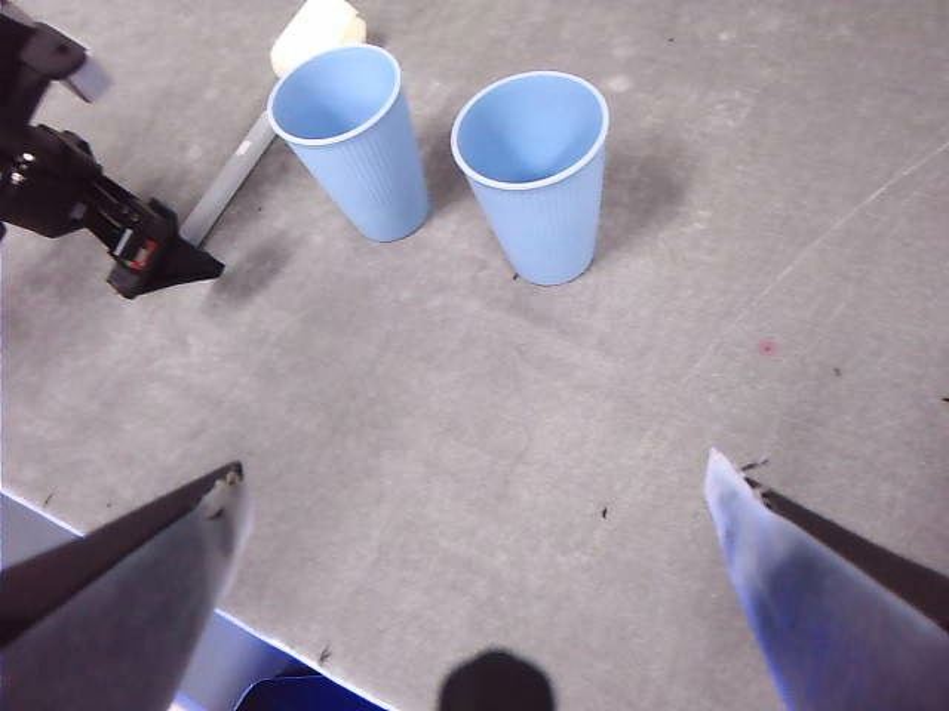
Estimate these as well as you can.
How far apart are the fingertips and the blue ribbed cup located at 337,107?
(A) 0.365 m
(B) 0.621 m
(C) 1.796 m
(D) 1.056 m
A
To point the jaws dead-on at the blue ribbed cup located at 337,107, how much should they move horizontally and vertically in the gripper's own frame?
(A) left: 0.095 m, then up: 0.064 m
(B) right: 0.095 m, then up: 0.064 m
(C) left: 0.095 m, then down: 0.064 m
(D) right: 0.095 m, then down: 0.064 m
A
